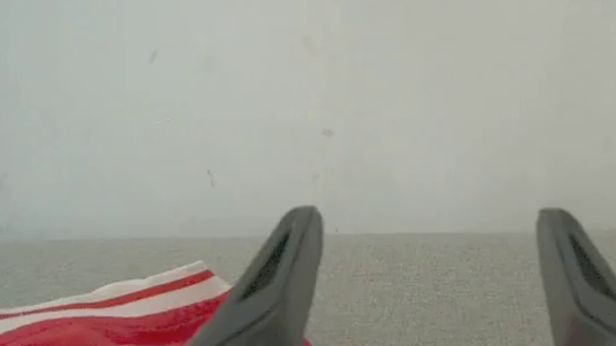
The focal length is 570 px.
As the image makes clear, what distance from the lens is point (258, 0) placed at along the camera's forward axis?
1.655ft

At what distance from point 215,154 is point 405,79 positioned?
20.4 centimetres

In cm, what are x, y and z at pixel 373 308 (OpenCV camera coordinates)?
(3.9, 8.3, 34.7)

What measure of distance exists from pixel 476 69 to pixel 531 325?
253 mm

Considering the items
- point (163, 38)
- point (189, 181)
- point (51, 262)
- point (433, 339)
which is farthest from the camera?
point (189, 181)

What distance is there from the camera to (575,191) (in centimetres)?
51.2

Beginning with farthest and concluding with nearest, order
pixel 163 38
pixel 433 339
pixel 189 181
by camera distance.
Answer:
pixel 189 181 > pixel 163 38 > pixel 433 339

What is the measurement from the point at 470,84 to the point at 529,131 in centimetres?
7.2

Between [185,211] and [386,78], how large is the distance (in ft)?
0.84

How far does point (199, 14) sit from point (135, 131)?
0.457 ft

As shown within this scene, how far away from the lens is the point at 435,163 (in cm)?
53.4

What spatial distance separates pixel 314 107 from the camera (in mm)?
538

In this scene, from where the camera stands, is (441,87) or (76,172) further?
(76,172)

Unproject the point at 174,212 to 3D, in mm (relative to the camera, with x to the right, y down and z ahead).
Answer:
(-134, 40, 627)

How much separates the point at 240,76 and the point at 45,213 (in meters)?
0.28

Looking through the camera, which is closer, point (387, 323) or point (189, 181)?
point (387, 323)

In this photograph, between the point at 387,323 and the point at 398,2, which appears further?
the point at 398,2

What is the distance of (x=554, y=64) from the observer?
46.4cm

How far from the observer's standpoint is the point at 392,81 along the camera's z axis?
508mm

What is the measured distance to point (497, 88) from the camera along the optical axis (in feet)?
1.60

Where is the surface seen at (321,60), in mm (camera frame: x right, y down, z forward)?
(12, -102, 515)

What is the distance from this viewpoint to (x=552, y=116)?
48.5cm

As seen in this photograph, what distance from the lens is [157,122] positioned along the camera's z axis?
0.58 meters
